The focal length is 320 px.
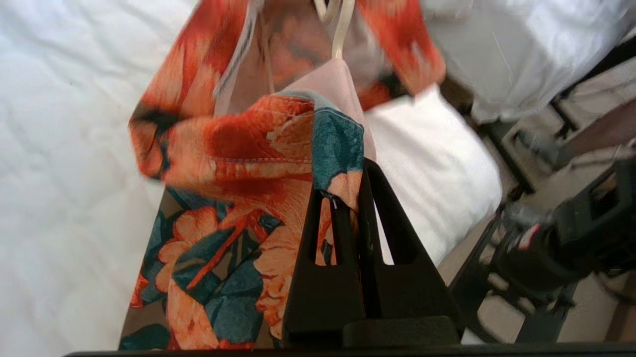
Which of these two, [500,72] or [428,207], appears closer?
[428,207]

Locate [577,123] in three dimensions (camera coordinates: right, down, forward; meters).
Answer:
(1.239, -0.278, 1.501)

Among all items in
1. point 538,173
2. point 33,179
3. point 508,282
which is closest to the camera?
point 33,179

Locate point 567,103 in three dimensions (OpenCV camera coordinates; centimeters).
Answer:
(123.3, -38.7, 155.0)

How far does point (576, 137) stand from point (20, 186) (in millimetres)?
1693

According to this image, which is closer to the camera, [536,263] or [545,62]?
[536,263]

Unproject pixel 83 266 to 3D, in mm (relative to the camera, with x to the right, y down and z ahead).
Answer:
(-239, 87, 327)

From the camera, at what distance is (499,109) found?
3.295 ft

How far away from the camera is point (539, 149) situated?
1.456 metres

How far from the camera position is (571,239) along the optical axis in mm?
373

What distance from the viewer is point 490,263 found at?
484mm

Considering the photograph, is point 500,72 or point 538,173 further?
point 538,173

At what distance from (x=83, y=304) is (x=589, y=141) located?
1628 millimetres

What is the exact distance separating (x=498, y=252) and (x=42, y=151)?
60.3cm

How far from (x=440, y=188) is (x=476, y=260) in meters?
0.121

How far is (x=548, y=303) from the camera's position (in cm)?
44.2

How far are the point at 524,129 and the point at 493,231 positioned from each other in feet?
4.085

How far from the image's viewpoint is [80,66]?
36.6 centimetres

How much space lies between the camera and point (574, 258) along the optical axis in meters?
0.384

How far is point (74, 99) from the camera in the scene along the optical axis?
359 millimetres

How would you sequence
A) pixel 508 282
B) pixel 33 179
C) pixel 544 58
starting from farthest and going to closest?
pixel 544 58
pixel 508 282
pixel 33 179

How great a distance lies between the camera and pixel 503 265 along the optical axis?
1.548 ft

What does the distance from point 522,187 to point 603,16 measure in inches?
27.96
